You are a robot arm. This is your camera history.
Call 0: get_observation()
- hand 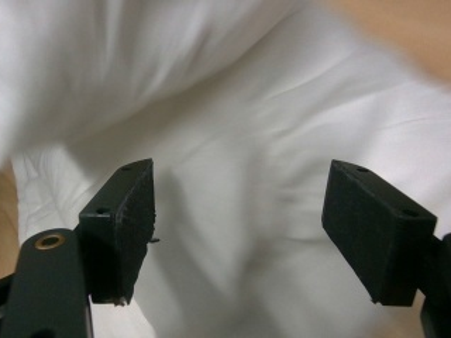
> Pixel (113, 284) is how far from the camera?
6.8cm
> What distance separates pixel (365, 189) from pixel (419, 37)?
21.1cm
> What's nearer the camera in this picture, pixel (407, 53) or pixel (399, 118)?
Pixel (399, 118)
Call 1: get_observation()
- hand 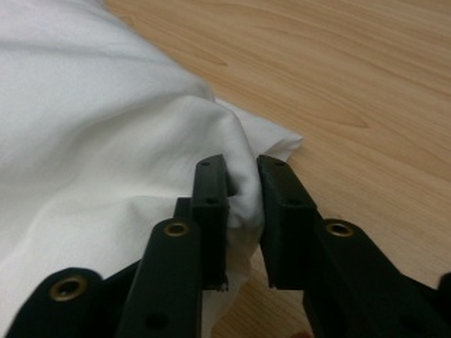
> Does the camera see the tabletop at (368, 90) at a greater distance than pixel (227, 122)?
Yes
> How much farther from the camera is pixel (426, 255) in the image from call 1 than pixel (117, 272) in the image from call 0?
7.1cm
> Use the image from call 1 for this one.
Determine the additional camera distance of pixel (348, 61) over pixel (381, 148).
3.7cm
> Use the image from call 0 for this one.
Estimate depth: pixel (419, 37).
23.3cm
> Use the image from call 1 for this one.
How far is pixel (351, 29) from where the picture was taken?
22.4cm
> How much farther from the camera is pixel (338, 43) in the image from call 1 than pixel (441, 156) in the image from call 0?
4.8cm
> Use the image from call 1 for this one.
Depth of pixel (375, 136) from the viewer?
17.3cm
